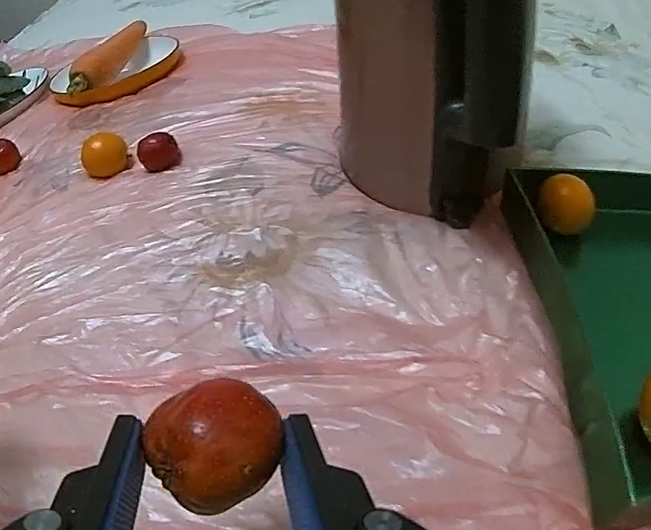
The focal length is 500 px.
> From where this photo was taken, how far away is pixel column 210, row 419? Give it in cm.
10.1 centimeters
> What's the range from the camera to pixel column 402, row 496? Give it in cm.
17.4 centimeters
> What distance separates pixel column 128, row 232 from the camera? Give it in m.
0.316 meters
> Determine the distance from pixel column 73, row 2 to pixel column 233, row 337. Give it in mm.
1134 millimeters
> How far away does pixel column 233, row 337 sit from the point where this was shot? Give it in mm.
247 millimeters
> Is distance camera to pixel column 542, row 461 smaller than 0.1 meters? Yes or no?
no
